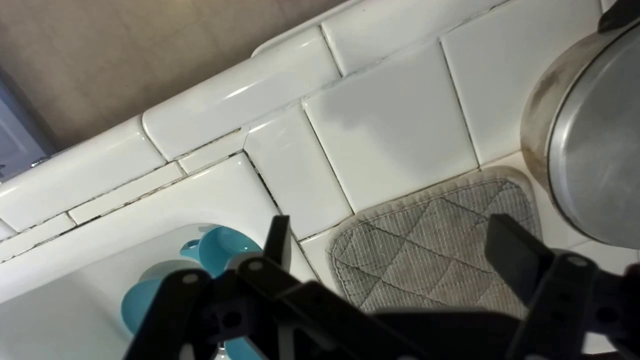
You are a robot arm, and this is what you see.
**What's the distance to the surface at (393, 147) from the camera position? In inches, please.**
Around 11.6 inches.

**What's the distance to the surface at (11, 327) from the camera position? In inches, please.**
Around 17.6 inches.

**What's the distance to the surface at (15, 58) from the camera position? In inches, please.**
Around 45.7 inches.

